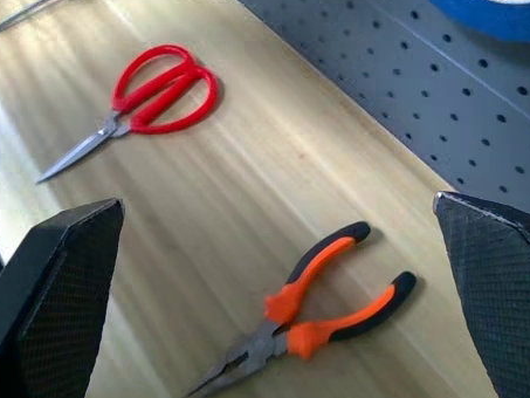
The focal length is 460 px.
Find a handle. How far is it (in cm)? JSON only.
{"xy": [282, 307], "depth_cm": 28.7}
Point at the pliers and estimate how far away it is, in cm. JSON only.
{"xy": [276, 336], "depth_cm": 28.1}
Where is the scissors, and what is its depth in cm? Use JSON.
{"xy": [163, 90], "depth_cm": 39.3}
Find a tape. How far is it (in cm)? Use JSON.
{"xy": [508, 11], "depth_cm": 20.0}
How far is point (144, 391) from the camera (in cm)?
27.9
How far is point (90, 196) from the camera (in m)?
0.348
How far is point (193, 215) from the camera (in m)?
0.333
